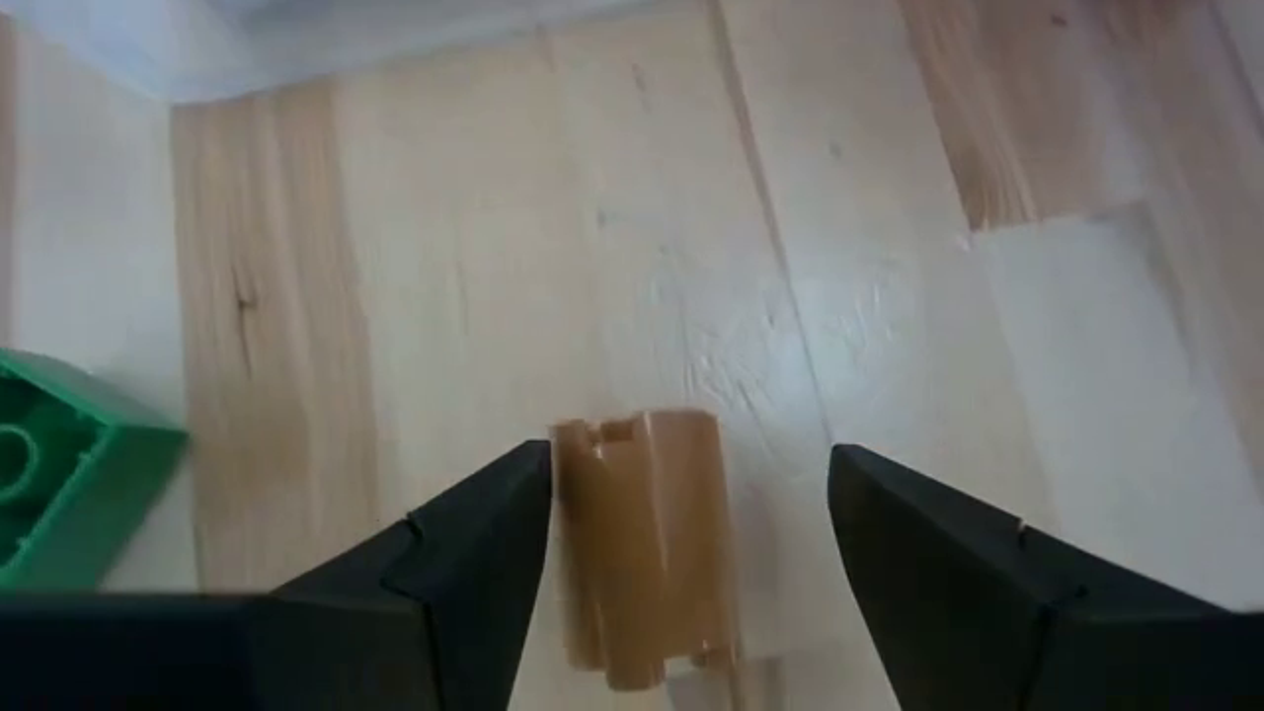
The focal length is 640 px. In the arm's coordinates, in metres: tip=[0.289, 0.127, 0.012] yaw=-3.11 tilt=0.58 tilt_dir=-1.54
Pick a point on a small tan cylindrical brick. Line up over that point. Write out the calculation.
Small tan cylindrical brick: at (636, 544)
Going straight down, the gripper lands at: (691, 468)
Offset right in the picture ≈ -0.009 m
Offset up in the picture ≈ -0.014 m
Picture right, in the arm's axes = (cos(yaw), sin(yaw)) = (cos(-3.11), sin(-3.11)) = (-1.000, -0.032)
Picture up, in the arm's axes = (-sin(yaw), cos(yaw)) = (0.032, -1.000)
Move = offset right * picture right + offset up * picture up = -0.009 * (-1.000, -0.032) + (-0.014) * (0.032, -1.000) = (0.009, 0.014) m
Goal = tip + move = (0.289, 0.127) + (0.009, 0.014) = (0.298, 0.141) m
Length of the move = sqrt(0.009^2 + 0.014^2) = 0.017 m
Lined up already (within 0.02 m)? 0.017 < 0.02, so yes
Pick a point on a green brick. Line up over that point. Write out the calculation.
Green brick: at (60, 474)
Going straight down, the gripper lands at: (691, 468)
Offset right in the picture ≈ -0.113 m
Offset up in the picture ≈ -0.001 m
Picture right, in the arm's axes = (cos(yaw), sin(yaw)) = (cos(-3.11), sin(-3.11)) = (-1.000, -0.032)
Picture up, in the arm's axes = (-sin(yaw), cos(yaw)) = (0.032, -1.000)
Move = offset right * picture right + offset up * picture up = -0.113 * (-1.000, -0.032) + (-0.001) * (0.032, -1.000) = (0.113, 0.005) m
Goal = tip + move = (0.289, 0.127) + (0.113, 0.005) = (0.402, 0.132) m
Length of the move = sqrt(0.113^2 + 0.005^2) = 0.113 m
Lined up already (within 0.02 m)? 0.113 >= 0.02, so no
